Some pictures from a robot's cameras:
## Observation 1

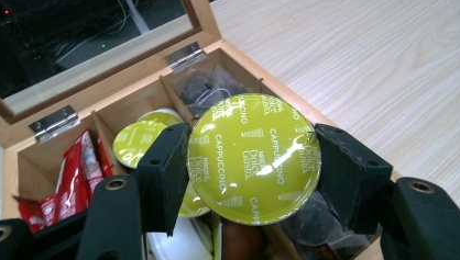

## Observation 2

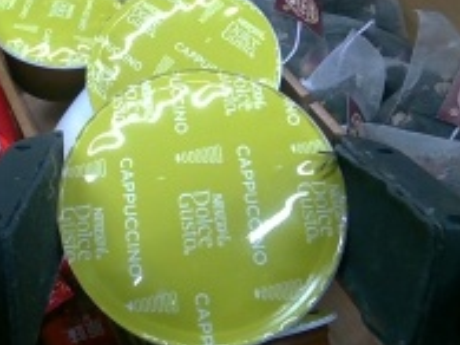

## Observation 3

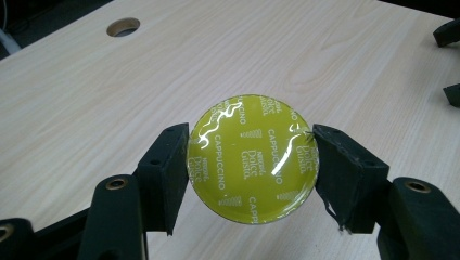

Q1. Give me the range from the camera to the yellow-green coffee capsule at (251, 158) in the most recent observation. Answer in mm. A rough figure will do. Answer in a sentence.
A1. I'd estimate 88 millimetres.

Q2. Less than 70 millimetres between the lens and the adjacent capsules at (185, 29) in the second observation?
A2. no

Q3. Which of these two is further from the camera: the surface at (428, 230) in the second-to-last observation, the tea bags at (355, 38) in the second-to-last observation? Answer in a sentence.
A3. The tea bags at (355, 38) in the second-to-last observation is the more distant one.

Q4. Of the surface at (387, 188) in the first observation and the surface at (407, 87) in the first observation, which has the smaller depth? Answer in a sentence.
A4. The surface at (387, 188) in the first observation is nearer.

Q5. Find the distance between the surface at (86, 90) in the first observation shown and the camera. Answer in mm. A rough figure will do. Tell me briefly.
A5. Maybe 220 millimetres.

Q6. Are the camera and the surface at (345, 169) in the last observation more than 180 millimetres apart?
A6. no

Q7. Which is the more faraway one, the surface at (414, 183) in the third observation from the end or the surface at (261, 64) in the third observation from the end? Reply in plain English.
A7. Probably the surface at (261, 64) in the third observation from the end.

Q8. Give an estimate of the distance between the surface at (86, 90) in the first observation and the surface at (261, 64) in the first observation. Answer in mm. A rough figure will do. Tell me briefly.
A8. About 219 millimetres.

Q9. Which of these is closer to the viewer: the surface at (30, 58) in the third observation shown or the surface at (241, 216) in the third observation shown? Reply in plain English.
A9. Looks like the surface at (241, 216) in the third observation shown.

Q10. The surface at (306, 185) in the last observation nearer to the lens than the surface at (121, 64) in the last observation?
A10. yes

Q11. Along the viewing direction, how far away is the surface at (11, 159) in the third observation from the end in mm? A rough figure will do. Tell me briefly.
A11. Roughly 199 millimetres from the viewpoint.

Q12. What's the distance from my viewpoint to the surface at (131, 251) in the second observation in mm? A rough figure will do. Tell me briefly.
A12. 81 millimetres or so.

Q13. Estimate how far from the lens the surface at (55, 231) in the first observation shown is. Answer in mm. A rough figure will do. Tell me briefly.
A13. 61 millimetres.

